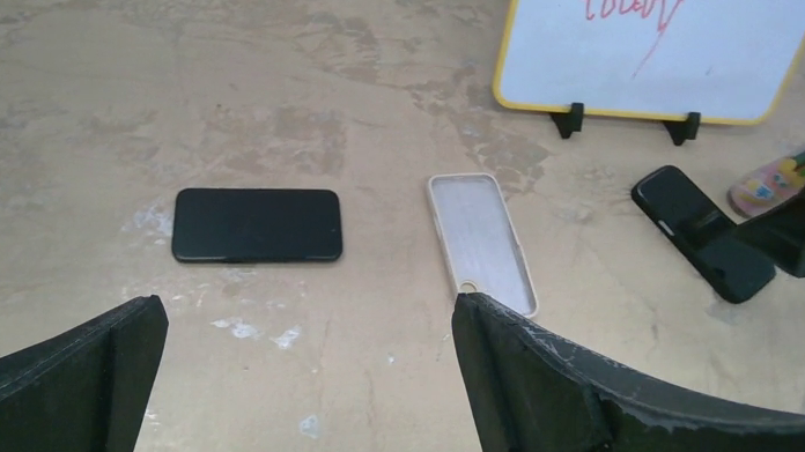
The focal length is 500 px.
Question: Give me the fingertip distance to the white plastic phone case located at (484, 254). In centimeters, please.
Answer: 35.1 centimetres.

